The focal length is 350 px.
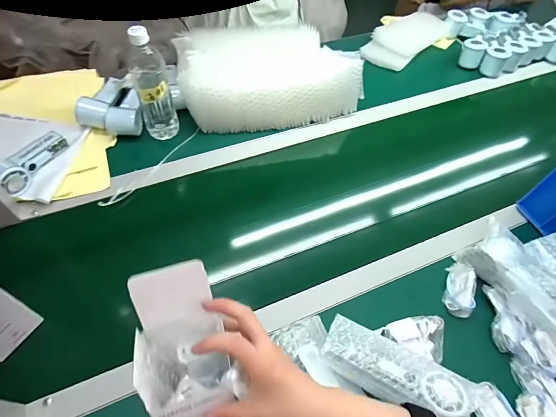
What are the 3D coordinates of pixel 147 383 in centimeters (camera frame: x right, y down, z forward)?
(-11.2, 15.0, 30.0)

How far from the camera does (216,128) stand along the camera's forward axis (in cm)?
74.2

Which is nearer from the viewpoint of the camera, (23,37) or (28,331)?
(28,331)

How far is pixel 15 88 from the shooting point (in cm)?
72.5

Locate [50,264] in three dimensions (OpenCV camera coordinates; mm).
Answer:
(-464, 114, 711)

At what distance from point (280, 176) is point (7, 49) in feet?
3.870

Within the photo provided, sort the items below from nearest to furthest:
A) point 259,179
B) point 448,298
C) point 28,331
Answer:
1. point 28,331
2. point 448,298
3. point 259,179

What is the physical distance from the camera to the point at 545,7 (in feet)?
3.724

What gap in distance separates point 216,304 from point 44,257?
54.5cm

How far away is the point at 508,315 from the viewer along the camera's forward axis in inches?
21.32

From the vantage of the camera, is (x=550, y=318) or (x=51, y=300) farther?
(x=51, y=300)

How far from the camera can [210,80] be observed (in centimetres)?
67.4

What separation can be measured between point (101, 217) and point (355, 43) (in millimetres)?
785

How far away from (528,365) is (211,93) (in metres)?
0.689

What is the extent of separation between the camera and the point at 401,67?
0.908 meters

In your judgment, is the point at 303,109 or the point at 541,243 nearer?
the point at 541,243

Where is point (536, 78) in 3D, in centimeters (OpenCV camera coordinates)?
(75.4, -37.9, 101.8)

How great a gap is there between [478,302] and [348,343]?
0.847ft

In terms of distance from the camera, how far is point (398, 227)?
4.779 feet

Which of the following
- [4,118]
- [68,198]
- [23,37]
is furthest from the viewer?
[23,37]

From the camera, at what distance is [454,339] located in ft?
1.787

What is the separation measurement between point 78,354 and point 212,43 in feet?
2.423

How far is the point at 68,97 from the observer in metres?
0.752
